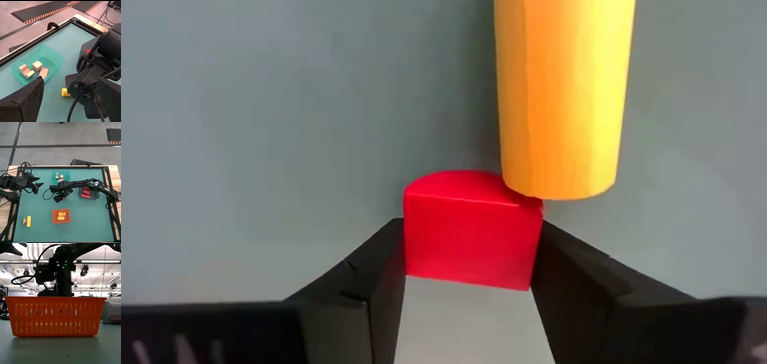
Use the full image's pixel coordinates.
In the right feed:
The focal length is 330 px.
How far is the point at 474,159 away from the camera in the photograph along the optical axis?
10.6 cm

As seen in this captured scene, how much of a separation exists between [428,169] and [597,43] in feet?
0.20

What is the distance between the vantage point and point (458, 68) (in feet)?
0.31

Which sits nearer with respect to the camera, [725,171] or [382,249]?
[382,249]

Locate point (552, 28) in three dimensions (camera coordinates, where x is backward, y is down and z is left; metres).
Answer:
(-0.065, -0.030, -0.022)

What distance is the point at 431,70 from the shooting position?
0.10 metres

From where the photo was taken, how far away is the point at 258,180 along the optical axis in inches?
4.47

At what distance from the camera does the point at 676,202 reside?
0.11 metres

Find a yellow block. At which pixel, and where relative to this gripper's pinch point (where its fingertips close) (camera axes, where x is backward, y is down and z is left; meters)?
(559, 91), offset (0.040, -0.038, -0.014)

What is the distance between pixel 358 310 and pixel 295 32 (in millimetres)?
79

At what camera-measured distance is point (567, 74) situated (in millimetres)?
68

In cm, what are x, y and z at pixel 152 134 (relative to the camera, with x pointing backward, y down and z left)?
(-10.8, -1.6, 9.6)

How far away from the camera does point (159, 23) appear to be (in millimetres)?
94

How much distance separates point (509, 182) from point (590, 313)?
0.03 meters

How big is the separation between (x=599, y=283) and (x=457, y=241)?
0.04 meters

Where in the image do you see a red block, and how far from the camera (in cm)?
(472,229), 9.2 cm

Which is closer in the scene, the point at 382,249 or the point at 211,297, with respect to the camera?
the point at 382,249

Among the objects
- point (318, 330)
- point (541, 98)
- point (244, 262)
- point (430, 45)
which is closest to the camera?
point (318, 330)

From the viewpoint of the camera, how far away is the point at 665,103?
0.10 metres
